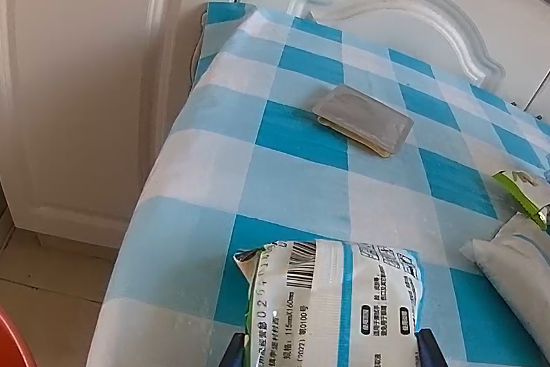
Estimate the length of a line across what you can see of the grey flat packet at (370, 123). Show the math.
Real span ≈ 6.7 cm
Opposite edges: (321, 96), (404, 142)
Span in the image = sqrt((404 - 321)^2 + (142 - 96)^2) = 95 px
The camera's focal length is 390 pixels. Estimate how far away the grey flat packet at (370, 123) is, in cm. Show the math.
Distance from the camera = focal length * real span / span in the image = 390 * 6.7 / 95 = 27.5 cm
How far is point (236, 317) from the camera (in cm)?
14.5
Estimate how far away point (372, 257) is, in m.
0.14
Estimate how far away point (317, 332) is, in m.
0.11
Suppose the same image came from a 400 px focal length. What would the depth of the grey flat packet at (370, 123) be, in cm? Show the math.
Distance from the camera = focal length * real span / span in the image = 400 * 6.7 / 95 = 28.2 cm
